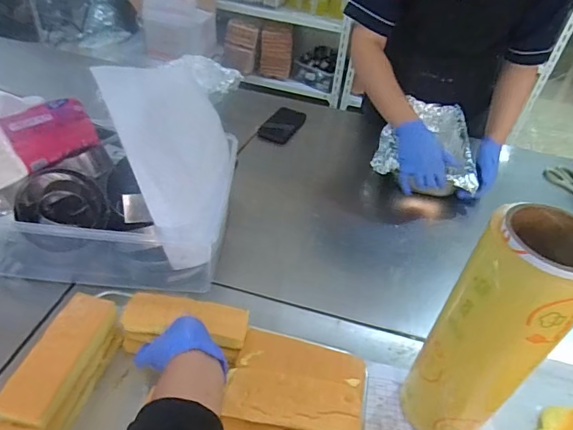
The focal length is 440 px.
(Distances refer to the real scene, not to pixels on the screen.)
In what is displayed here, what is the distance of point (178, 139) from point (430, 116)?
2.167 feet

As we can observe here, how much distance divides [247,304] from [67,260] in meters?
0.27

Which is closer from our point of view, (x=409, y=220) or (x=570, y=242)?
(x=570, y=242)

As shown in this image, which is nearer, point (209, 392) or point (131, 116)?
point (209, 392)

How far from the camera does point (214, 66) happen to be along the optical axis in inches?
43.84

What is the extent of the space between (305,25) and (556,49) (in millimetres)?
1136

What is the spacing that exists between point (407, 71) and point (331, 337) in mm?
693

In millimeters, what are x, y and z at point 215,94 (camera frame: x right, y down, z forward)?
(-168, -284, 1036)

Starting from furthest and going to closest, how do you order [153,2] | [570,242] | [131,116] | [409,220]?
1. [153,2]
2. [409,220]
3. [131,116]
4. [570,242]

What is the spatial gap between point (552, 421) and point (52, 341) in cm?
60.3

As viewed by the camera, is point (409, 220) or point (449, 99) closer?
point (409, 220)

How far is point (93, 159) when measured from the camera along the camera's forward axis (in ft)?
2.25

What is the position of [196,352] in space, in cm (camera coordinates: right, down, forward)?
(-8.7, 13.4, 42.5)

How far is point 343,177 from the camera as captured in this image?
3.207 feet

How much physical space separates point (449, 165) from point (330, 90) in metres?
1.51

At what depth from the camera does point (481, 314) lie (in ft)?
1.31

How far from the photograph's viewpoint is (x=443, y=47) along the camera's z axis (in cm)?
98.1

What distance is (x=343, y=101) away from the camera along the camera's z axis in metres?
2.35

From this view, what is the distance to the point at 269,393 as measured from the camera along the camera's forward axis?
49.2 cm

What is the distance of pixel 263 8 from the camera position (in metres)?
2.12

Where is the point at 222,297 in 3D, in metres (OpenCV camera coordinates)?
(-0.096, 0.124, 0.655)

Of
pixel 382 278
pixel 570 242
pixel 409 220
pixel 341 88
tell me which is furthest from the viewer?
pixel 341 88

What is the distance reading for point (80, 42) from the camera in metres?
2.25
